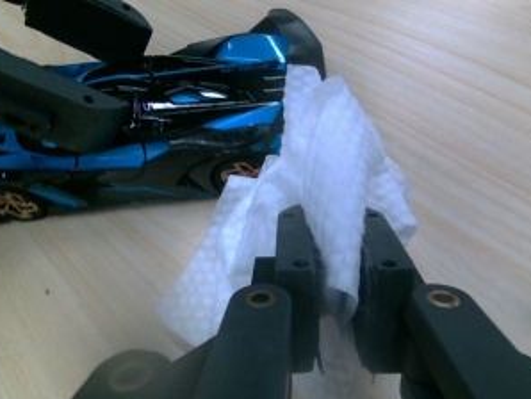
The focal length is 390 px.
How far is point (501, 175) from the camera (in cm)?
13.8
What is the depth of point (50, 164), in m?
0.135
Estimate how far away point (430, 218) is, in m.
0.132
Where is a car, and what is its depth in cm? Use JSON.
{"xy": [198, 138], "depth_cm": 13.0}
